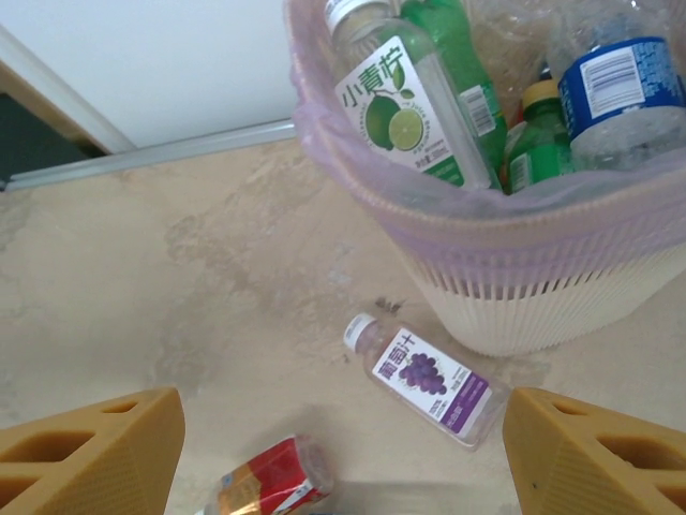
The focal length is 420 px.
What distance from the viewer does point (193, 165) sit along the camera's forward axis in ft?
2.22

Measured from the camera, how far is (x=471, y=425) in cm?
35.1

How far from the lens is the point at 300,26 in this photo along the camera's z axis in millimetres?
239

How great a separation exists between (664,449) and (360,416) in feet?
1.25

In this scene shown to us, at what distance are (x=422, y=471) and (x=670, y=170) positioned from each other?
1.115 feet

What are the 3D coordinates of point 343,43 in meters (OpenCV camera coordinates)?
(0.002, -0.131, 0.260)

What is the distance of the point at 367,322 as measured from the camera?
16.60 inches

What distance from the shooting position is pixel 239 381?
0.48m

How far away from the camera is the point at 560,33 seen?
10.42 inches

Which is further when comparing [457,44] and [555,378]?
[555,378]

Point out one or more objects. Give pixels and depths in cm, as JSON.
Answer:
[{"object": "purple-label bottle", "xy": [434, 378], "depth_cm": 37.8}]

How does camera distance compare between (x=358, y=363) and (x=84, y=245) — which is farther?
(x=84, y=245)

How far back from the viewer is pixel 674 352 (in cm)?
36.2

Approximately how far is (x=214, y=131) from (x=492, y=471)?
27.42 inches

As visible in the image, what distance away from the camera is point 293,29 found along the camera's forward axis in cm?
23.5

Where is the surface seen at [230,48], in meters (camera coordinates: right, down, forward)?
(-0.161, -0.303, 0.618)

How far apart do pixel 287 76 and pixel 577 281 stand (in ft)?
1.85

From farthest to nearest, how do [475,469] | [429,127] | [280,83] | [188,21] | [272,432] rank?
[280,83] > [188,21] > [272,432] > [475,469] > [429,127]
